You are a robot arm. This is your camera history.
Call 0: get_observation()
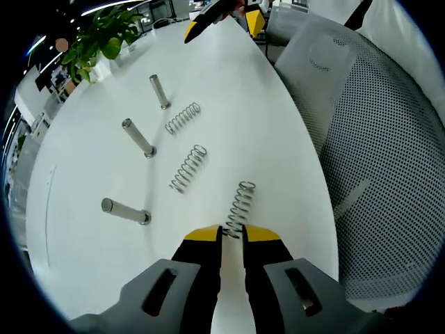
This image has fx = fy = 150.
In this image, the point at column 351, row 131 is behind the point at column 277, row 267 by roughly 7.8 cm.
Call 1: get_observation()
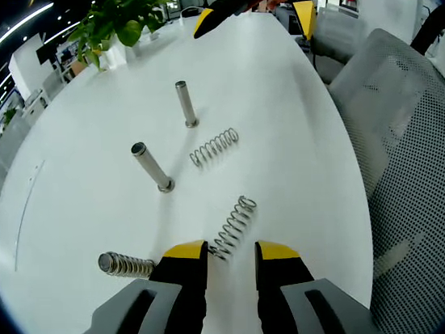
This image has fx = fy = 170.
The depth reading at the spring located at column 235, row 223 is 13.3 cm.
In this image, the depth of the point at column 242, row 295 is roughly 10.0 cm.
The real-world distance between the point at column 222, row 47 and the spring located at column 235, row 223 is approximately 43.0 cm.
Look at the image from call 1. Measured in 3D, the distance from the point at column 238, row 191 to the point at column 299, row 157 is 7.3 cm.
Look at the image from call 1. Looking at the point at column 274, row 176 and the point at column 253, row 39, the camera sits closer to the point at column 274, row 176.
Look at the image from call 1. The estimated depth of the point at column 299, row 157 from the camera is 16.2 cm.
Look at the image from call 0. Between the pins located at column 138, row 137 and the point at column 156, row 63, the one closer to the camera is the pins located at column 138, row 137.
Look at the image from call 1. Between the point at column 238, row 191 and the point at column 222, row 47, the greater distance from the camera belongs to the point at column 222, row 47.
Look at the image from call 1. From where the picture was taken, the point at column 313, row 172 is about 15.1 cm away.
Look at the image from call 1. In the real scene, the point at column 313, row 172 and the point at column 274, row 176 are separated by 4.2 cm, point to point.
